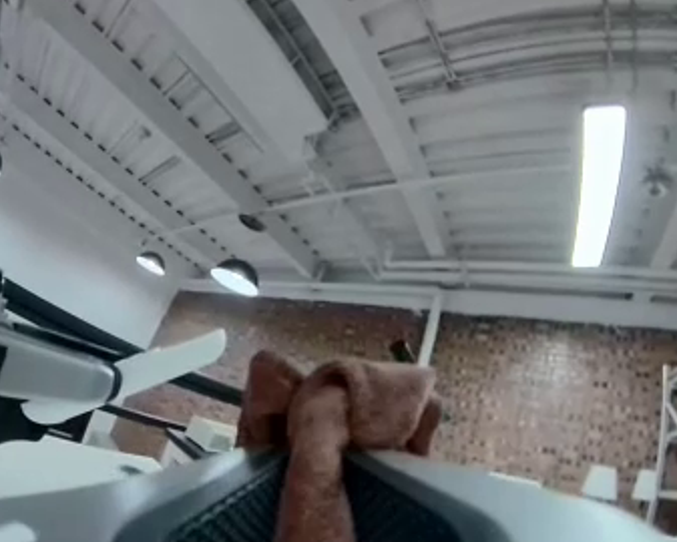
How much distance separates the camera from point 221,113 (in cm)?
252.4

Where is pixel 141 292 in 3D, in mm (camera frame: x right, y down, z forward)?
(-3837, 351, 5222)

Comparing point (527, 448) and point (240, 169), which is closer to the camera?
point (527, 448)

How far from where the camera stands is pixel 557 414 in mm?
2054

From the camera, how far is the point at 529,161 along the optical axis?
6.568 ft

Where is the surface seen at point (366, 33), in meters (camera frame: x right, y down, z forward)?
(0.190, -1.464, 1.633)

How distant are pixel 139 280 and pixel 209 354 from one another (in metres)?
6.288

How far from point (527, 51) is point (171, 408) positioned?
590.3 centimetres

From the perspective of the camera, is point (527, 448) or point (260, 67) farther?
point (527, 448)

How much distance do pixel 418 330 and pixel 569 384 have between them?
1536 mm

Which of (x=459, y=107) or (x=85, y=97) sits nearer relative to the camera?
(x=459, y=107)

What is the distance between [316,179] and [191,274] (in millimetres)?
4595

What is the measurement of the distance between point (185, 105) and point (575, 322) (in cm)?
412.9

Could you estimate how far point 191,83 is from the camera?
7.433 feet

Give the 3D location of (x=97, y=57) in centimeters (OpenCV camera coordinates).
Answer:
(-199.4, -189.7, 187.1)

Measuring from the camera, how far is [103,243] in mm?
4658

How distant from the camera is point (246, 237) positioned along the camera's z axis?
4.490 m

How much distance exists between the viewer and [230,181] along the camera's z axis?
3120mm

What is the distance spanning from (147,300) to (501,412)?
603.8 cm

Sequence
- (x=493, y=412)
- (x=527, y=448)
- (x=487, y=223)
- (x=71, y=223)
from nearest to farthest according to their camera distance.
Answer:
(x=527, y=448) → (x=493, y=412) → (x=487, y=223) → (x=71, y=223)

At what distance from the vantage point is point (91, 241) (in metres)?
4.484

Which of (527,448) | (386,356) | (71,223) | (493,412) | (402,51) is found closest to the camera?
(402,51)

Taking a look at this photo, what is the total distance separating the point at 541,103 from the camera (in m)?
1.622
